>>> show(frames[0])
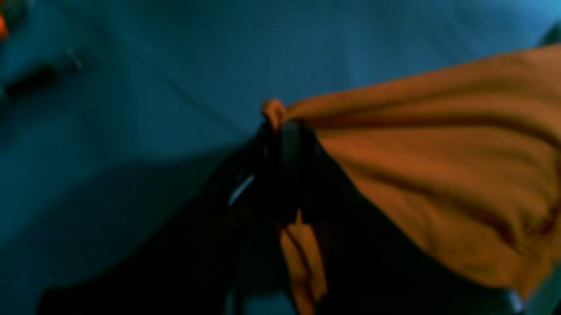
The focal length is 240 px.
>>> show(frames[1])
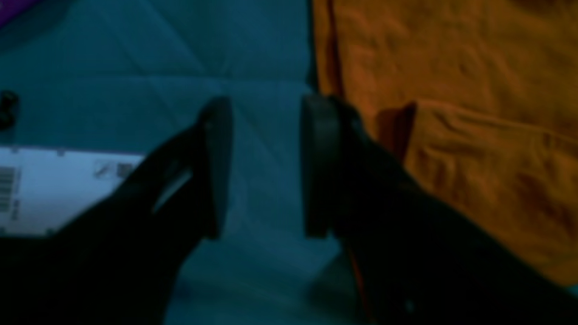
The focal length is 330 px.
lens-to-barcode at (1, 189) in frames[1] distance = 0.165 m
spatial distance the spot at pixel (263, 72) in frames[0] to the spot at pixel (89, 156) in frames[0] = 0.102 m
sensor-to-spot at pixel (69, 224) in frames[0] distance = 0.113 m
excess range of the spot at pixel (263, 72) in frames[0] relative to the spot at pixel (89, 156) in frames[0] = 0.029 m
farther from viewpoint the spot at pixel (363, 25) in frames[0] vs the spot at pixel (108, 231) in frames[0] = the spot at pixel (363, 25) in frames[0]
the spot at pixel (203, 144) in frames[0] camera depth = 0.133 m
